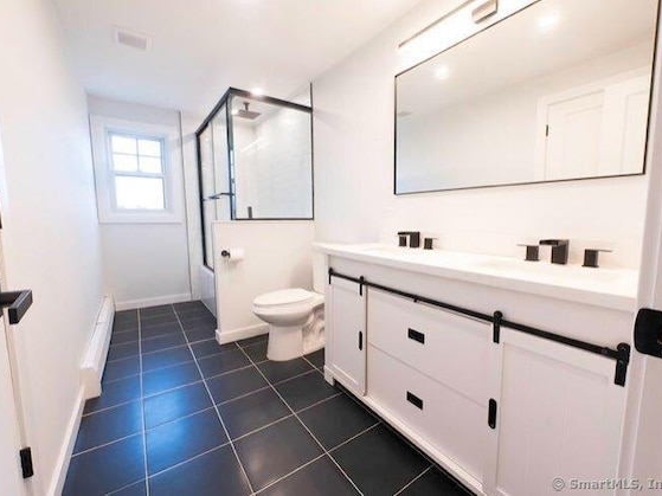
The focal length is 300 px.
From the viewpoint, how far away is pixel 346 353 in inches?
70.6

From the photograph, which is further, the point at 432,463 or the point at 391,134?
the point at 391,134

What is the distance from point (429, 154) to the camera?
1877 mm

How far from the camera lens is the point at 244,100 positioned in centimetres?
280

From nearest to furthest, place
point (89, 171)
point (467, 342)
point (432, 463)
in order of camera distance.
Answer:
point (467, 342)
point (432, 463)
point (89, 171)

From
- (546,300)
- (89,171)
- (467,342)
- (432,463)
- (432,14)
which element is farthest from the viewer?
(89,171)

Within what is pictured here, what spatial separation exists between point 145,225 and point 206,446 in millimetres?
3071

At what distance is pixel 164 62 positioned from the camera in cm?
265

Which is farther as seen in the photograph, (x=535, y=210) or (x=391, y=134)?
(x=391, y=134)

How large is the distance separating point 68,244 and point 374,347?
6.32ft

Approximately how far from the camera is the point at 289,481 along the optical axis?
1274 mm

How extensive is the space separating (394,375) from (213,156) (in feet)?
10.2

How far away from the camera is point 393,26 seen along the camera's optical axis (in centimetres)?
204

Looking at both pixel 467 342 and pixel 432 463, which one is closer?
pixel 467 342

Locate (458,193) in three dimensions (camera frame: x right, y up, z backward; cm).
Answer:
(75, 32, -171)

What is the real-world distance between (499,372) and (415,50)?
192 cm

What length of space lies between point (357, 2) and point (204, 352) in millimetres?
2762

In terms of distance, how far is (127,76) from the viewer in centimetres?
294

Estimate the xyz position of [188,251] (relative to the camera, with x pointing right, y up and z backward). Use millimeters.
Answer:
(-1862, -47, -4024)

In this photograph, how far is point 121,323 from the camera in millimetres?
3232

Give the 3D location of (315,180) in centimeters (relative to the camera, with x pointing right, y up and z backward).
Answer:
(-15, 68, -303)

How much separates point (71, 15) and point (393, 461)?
332 cm

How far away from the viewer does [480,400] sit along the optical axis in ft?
3.51
